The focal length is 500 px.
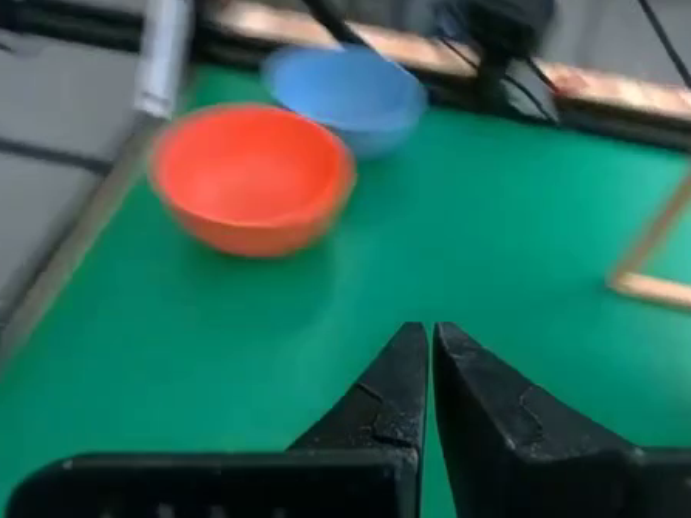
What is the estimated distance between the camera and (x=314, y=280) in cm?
43.0

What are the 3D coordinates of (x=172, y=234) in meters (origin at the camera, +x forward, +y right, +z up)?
(0.454, -0.149, 0.021)

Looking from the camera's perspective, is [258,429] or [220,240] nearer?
[258,429]

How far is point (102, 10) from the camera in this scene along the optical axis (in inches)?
27.14

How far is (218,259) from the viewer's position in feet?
1.436

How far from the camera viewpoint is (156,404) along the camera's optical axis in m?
0.345

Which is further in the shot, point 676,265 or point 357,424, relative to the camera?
point 676,265

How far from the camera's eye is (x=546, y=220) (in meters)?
0.508

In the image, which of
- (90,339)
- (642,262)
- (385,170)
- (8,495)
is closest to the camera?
(8,495)

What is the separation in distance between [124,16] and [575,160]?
0.603 meters

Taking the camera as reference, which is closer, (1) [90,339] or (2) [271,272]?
(1) [90,339]

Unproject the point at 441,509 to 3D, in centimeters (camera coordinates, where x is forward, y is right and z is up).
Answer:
(30.7, 6.0, -15.7)

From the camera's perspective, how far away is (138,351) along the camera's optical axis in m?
0.372

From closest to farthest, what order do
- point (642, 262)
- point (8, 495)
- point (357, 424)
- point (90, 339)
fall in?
point (357, 424)
point (8, 495)
point (90, 339)
point (642, 262)

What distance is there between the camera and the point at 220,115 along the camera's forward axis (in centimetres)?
45.6

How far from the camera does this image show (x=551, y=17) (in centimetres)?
54.3

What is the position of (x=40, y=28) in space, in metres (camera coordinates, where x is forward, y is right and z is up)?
(0.673, -0.381, 0.290)

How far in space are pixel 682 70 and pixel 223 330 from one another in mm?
3428

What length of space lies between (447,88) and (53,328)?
516 mm

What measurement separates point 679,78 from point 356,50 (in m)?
2.998

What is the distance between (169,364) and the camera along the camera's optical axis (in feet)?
1.202

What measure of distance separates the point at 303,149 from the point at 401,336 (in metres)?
0.400

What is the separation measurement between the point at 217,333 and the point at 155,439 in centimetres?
8.6
